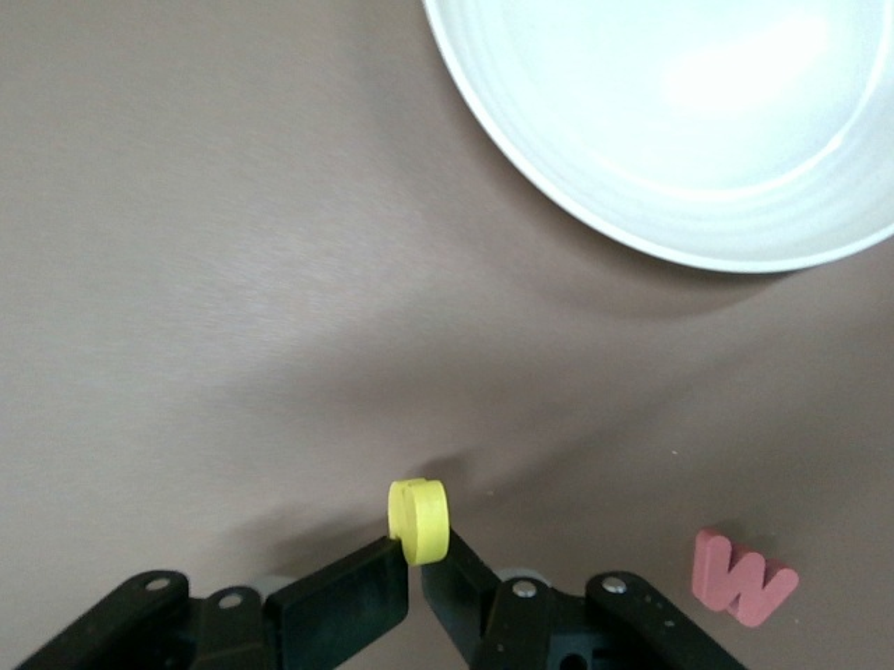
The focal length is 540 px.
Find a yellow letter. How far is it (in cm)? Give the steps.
Position in the image: (421, 521)
Edge pixels: (415, 479), (422, 564)
Size in the image = sqrt((422 - 415)**2 + (564 - 479)**2) = 85 px
Actual size ~ 2.3 cm
Distance = focal length * actual size / size in the image = 540 * 2.3 / 85 = 14.6 cm
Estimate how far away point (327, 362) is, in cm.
17.4
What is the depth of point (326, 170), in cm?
17.4
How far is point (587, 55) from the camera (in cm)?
17.8
